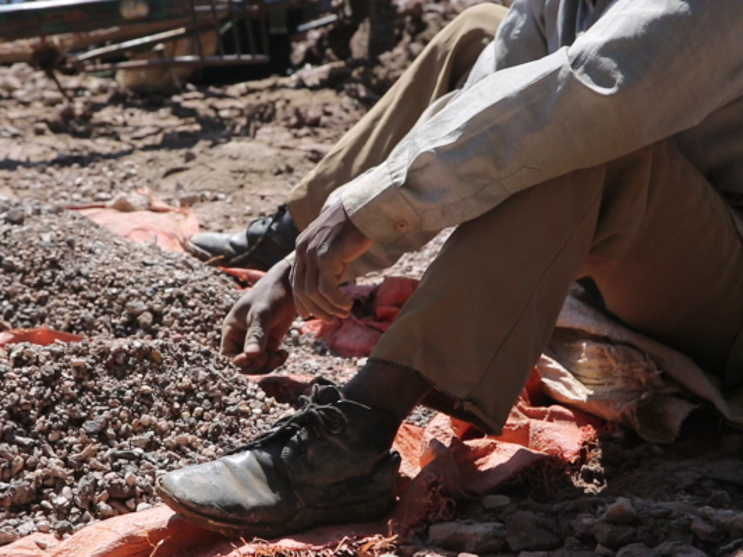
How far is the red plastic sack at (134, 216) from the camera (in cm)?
436.4
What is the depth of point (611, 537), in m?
2.850
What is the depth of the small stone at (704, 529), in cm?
284.2
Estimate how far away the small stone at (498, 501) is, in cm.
296.7
